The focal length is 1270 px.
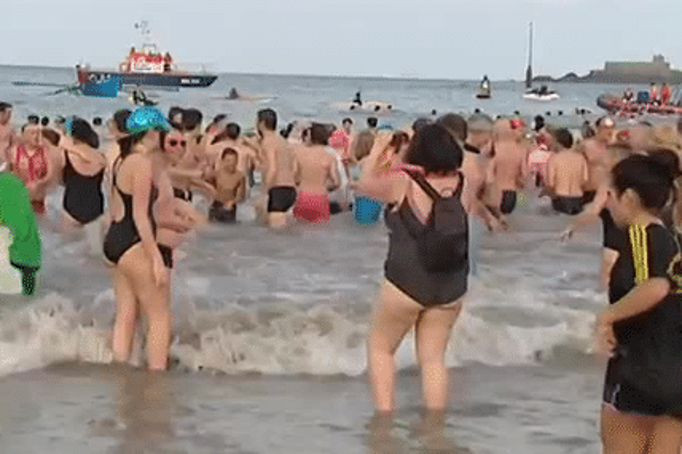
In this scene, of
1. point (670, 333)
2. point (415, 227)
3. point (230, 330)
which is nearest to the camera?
point (670, 333)

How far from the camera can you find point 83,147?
1086 centimetres

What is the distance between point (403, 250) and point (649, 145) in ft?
5.79

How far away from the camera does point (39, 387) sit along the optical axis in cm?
694

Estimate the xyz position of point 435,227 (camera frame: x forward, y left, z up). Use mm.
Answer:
(5700, -427, 0)

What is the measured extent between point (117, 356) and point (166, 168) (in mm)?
1200

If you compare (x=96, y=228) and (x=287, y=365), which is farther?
(x=96, y=228)

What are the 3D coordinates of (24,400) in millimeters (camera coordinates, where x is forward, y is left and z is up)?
(6639, 1666, -915)

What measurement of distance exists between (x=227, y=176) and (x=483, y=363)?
6.86m

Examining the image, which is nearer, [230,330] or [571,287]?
[230,330]

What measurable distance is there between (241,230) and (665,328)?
33.1ft

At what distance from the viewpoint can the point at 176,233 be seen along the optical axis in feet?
22.9

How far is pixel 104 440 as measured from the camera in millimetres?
5803

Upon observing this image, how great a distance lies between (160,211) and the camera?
6821 mm

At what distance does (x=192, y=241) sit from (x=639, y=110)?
131 feet

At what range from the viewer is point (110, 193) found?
6855 millimetres

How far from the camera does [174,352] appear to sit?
771 centimetres

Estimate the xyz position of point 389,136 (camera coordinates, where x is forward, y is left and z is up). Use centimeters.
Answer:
(999, -38, 72)

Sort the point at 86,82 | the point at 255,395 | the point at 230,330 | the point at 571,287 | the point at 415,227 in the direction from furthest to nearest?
1. the point at 86,82
2. the point at 571,287
3. the point at 230,330
4. the point at 255,395
5. the point at 415,227

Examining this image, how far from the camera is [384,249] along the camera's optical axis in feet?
40.8

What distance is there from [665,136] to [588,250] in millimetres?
8189

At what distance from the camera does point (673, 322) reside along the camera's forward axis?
3758 mm
